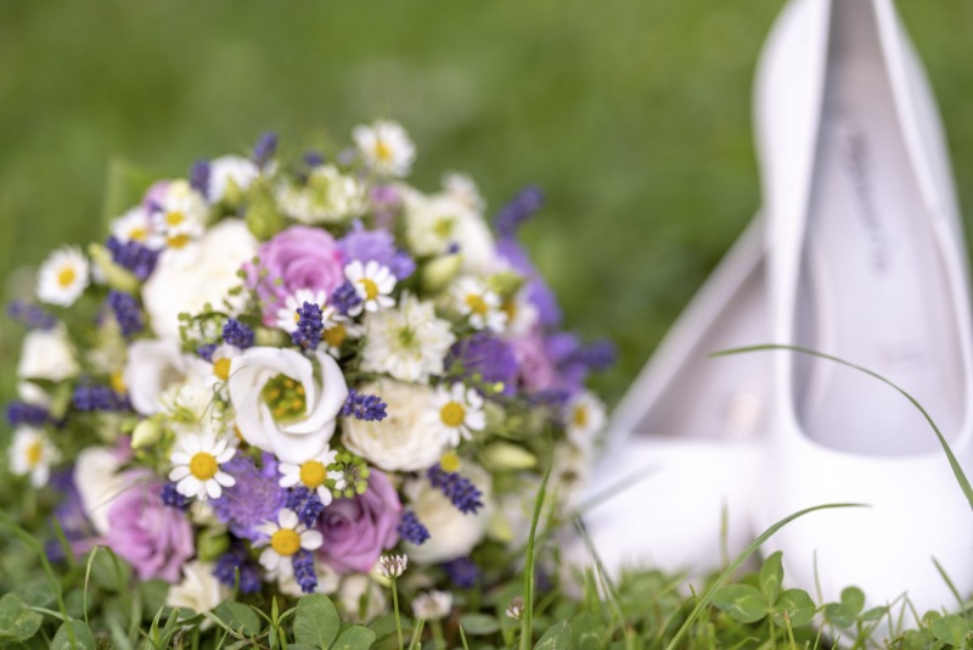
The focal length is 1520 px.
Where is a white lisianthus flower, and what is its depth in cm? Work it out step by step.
Position in the image: (287, 401)
Endpoints: (235, 358), (330, 438)
Size in the image = √((330 - 235)² + (438 - 358)²) = 124 px
Actual size ≈ 5.0 cm
Distance = focal length · actual size / size in the image = 1520 · 5.0 / 124 = 61.3 cm
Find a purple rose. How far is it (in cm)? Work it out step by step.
Position in the image: (148, 531)
Endpoints: (124, 475), (174, 582)
Size in the image = √((174 - 124)² + (582 - 475)²) = 118 px
Actual size ≈ 5.2 cm
Distance = focal length · actual size / size in the image = 1520 · 5.2 / 118 = 67.0 cm
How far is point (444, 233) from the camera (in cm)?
69.5
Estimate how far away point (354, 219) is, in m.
0.678
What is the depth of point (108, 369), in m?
0.701
